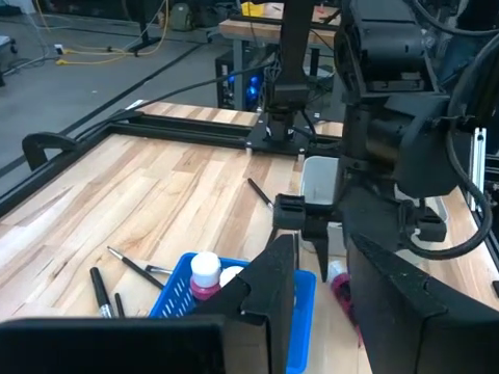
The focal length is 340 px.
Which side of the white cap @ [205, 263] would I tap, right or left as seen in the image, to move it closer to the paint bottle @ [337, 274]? Left.
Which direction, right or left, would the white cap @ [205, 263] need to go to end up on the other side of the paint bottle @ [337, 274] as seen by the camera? Right.
